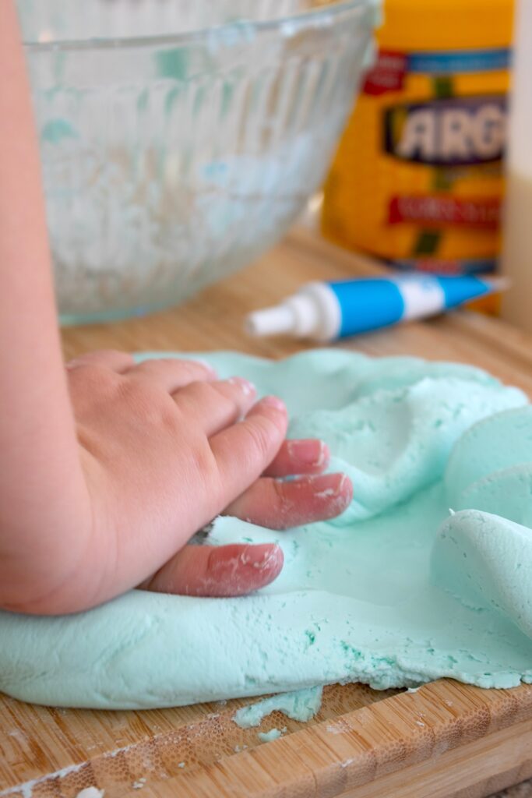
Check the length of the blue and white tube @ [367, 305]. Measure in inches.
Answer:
4.0 in end to end.
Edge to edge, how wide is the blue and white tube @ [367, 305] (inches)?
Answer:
I'd estimate 0.8 in.
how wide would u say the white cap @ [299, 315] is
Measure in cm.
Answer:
About 1.7 cm.
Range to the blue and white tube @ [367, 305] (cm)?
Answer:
Its depth is about 60.5 cm.
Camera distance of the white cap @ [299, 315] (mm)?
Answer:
About 599 mm from the camera.
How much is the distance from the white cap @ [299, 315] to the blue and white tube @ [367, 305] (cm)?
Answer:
2.7 cm
